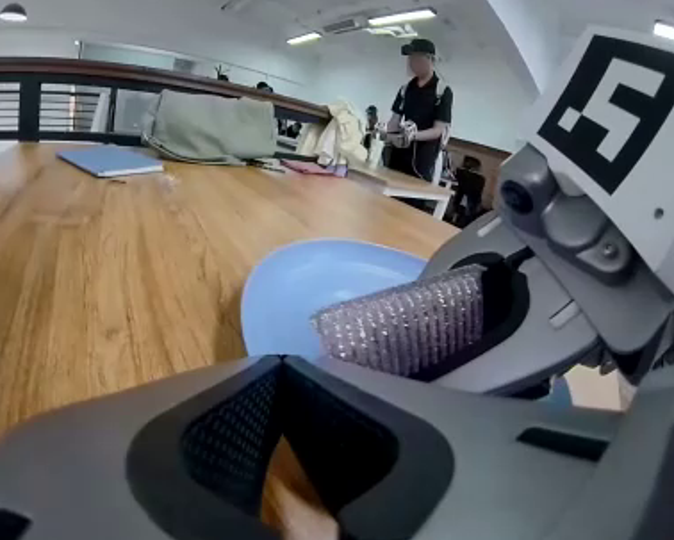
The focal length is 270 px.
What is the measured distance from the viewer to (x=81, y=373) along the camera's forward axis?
0.334 ft

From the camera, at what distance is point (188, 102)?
1.632 ft

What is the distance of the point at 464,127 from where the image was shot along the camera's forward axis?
3748mm

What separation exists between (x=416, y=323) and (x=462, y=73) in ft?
16.548

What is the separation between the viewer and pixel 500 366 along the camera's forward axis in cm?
10.5

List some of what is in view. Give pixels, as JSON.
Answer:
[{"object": "person", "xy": [419, 123]}]

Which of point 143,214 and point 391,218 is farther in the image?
point 391,218

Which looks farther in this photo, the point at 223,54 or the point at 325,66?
the point at 325,66

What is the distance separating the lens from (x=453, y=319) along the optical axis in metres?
0.132

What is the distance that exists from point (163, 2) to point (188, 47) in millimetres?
1011

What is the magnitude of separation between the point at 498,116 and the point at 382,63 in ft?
7.454

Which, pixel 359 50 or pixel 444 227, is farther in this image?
pixel 359 50

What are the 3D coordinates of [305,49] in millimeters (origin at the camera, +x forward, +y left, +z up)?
(4556, 498, 4736)

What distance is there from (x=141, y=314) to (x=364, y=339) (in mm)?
144

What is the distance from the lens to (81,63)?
0.385 metres

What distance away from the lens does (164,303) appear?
0.556 feet

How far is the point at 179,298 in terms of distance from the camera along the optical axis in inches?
7.07

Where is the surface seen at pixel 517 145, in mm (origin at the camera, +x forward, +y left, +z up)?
(3306, -2648, 1642)
